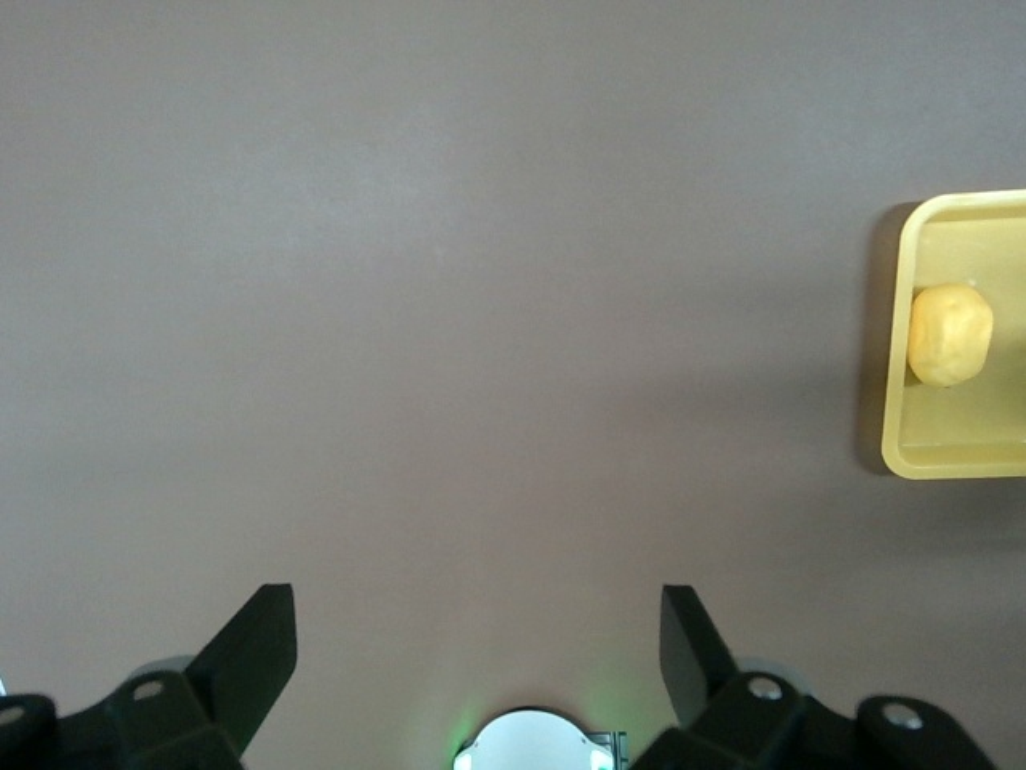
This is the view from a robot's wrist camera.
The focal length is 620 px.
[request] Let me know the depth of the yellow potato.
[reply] 0.538 metres
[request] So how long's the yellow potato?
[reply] 0.090 metres
